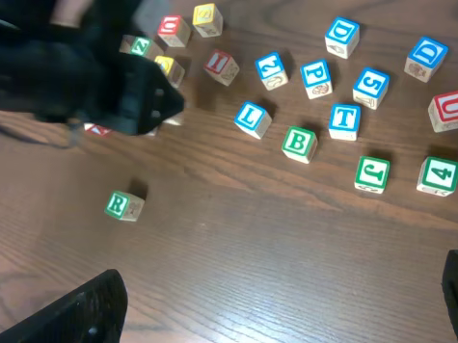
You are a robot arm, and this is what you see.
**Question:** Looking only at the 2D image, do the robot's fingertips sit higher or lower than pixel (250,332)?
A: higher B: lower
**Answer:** A

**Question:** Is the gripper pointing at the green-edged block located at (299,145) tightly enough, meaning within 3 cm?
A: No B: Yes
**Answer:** A

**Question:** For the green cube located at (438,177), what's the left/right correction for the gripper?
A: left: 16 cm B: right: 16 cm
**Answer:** B

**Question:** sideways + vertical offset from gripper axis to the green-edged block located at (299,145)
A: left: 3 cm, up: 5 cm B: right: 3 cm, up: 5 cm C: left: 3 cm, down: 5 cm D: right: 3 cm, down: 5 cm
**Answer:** D

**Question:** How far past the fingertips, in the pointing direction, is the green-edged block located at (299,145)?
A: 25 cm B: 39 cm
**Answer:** A

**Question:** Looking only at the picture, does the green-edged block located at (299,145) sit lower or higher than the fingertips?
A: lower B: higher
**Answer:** B

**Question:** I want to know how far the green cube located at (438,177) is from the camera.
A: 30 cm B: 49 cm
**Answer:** A

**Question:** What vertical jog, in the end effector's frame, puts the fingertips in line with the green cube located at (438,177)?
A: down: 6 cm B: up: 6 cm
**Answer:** A

